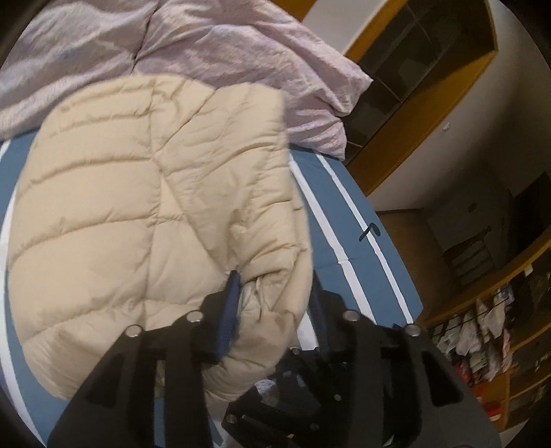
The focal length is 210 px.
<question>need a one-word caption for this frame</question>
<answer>Laundry</answer>
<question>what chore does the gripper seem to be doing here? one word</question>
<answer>folding</answer>
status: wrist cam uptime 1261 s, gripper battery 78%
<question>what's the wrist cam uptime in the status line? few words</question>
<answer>1261 s</answer>
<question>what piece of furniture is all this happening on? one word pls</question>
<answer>bed</answer>
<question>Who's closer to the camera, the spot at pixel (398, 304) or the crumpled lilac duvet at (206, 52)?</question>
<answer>crumpled lilac duvet at (206, 52)</answer>
